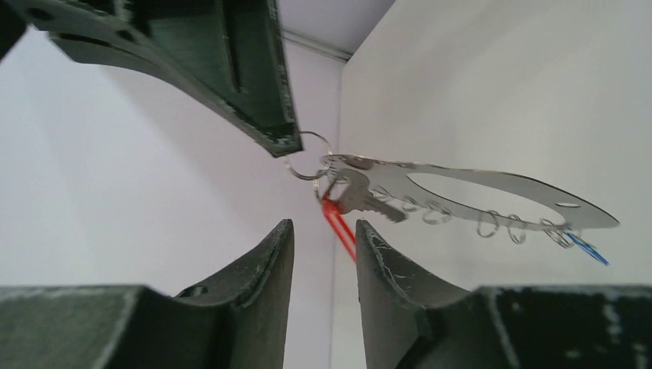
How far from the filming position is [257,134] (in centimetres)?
14.6

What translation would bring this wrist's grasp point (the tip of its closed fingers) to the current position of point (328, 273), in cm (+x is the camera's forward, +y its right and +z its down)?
(68.9, 0.4, 20.4)

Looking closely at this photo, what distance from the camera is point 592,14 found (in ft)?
1.20

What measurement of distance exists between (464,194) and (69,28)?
1.555 ft

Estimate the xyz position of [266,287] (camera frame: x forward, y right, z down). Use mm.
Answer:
(82, -15, 25)

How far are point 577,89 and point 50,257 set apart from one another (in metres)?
0.87

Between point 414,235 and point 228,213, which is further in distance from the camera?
point 228,213

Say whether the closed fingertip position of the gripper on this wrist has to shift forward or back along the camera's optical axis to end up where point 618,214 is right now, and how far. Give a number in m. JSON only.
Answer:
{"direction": "forward", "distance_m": 0.160}

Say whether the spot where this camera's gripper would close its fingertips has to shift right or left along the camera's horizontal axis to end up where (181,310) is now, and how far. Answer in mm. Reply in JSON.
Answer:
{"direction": "left", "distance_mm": 18}

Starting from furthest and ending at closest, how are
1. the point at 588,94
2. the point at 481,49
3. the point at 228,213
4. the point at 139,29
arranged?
1. the point at 228,213
2. the point at 481,49
3. the point at 588,94
4. the point at 139,29

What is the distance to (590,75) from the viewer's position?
356 millimetres

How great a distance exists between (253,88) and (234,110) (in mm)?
13

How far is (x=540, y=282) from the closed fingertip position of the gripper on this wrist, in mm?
334

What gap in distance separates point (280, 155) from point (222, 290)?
87 mm

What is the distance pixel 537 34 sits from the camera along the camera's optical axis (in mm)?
423

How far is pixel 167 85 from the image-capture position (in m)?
0.80

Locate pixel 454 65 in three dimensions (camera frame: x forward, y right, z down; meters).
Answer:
(0.556, 0.215, -0.203)

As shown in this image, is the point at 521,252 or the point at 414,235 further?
the point at 414,235

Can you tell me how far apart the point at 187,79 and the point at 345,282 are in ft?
2.26

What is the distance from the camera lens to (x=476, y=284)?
1.446ft

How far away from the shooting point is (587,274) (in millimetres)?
324

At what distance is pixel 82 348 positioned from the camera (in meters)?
0.03

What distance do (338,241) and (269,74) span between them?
2.378 feet

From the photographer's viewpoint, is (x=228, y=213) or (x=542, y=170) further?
(x=228, y=213)

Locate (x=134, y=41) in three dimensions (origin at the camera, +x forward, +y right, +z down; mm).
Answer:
(135, -80, -60)

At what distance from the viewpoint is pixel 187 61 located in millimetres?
139

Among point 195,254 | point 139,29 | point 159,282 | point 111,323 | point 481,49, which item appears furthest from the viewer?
point 195,254
